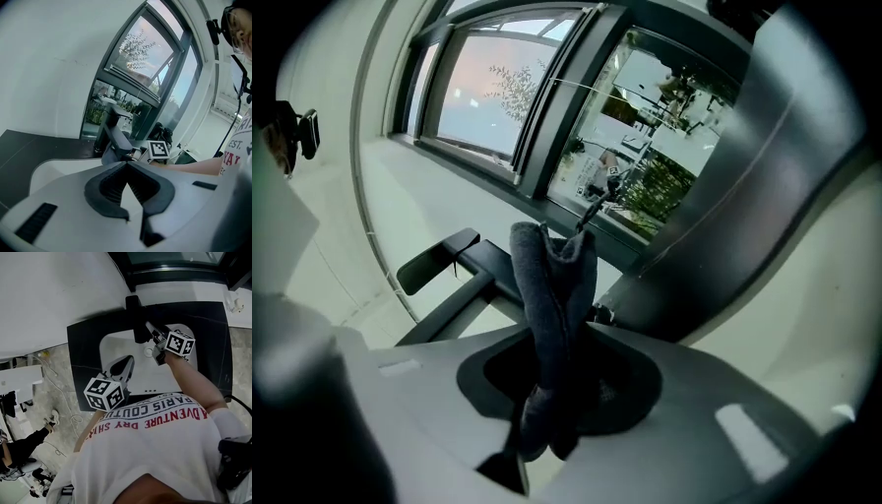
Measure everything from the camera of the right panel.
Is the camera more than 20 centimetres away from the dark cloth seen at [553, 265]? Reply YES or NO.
NO.

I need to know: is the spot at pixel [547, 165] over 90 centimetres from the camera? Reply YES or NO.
NO.

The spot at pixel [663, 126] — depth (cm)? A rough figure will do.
35

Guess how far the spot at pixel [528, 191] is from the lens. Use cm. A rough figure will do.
48

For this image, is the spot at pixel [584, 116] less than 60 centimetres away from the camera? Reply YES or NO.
YES.

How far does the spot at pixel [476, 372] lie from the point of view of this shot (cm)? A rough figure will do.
4

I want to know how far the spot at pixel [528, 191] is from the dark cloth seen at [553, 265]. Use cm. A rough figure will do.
45

